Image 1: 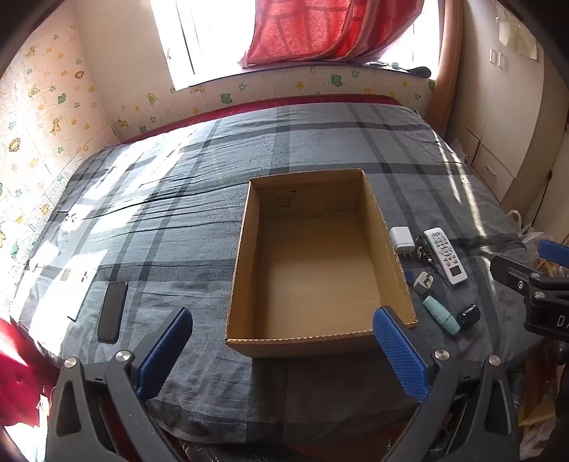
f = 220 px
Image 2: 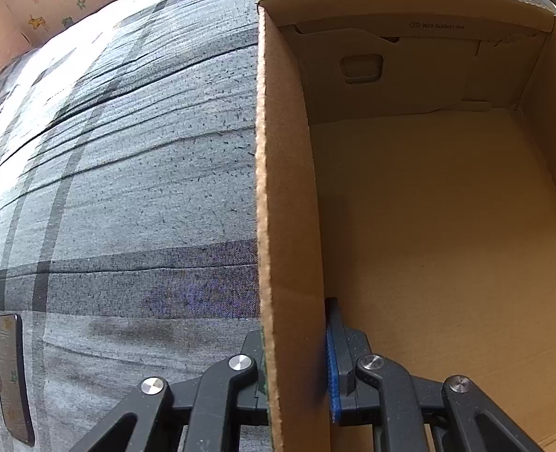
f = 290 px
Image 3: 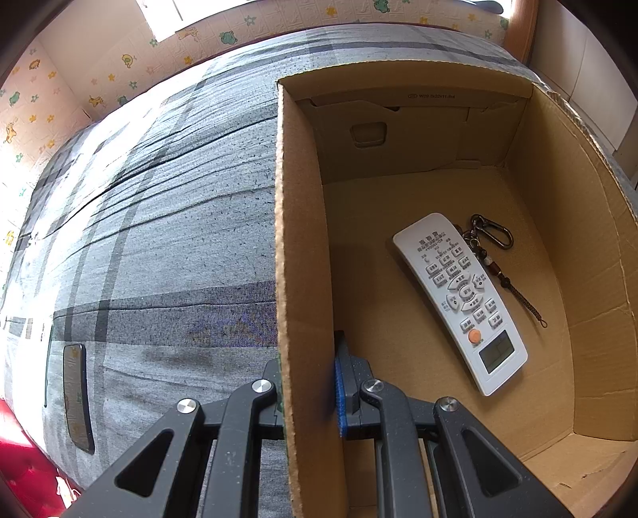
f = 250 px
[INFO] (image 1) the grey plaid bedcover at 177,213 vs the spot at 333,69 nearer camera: grey plaid bedcover at 177,213
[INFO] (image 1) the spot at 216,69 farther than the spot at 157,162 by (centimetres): 33.4
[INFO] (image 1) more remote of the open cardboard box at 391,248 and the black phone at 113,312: black phone
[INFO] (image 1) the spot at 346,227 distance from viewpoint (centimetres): 43.7
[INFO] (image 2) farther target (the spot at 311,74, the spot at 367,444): spot at 311,74
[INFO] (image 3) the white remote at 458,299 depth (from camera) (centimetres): 14.2
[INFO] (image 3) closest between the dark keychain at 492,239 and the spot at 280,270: spot at 280,270
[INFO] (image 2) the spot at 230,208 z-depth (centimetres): 20.9
